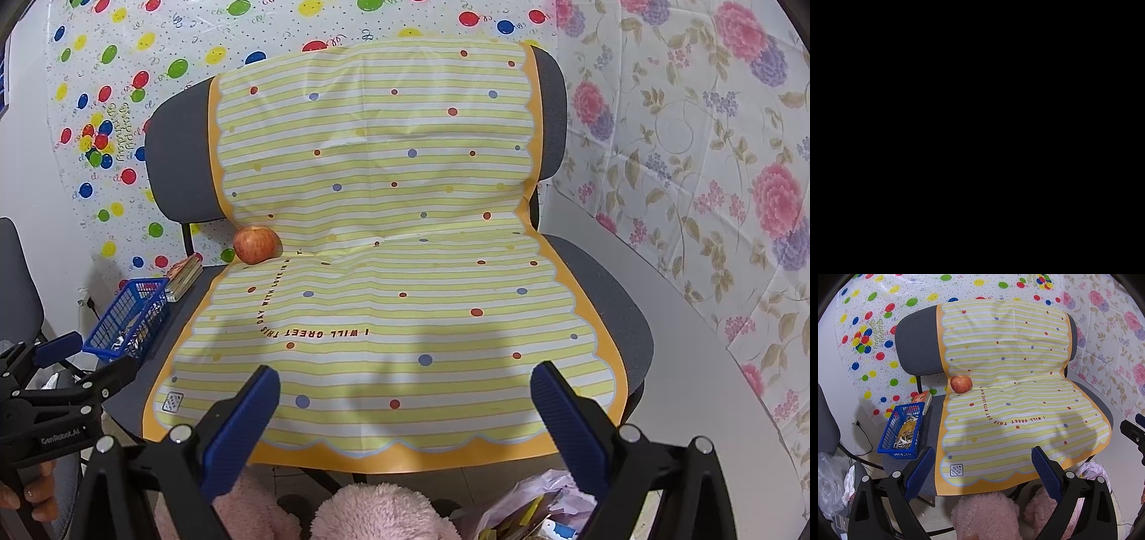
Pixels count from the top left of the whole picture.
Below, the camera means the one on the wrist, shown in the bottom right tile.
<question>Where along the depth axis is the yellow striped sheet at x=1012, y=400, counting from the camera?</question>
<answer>Roughly 399 millimeters from the viewpoint.</answer>
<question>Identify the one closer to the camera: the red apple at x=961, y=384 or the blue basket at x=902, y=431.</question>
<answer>The closer one is the blue basket.</answer>
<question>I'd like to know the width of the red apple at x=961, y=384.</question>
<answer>Approximately 84 millimeters.</answer>
